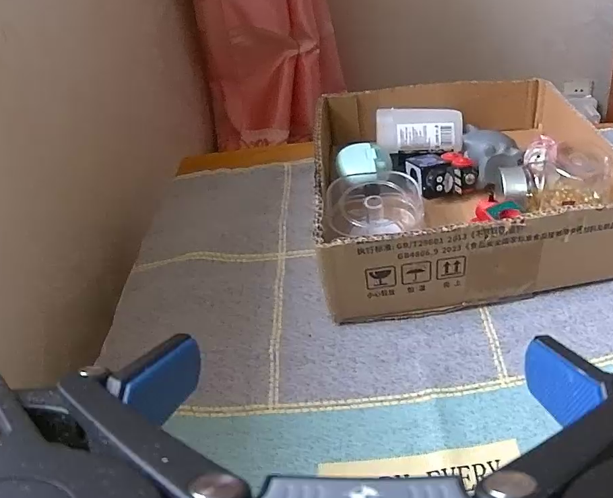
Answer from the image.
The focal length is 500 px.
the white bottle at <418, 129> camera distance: 17.9 inches
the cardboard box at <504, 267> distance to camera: 13.0 inches
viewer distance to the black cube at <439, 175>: 16.3 inches
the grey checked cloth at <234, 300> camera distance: 15.7 inches
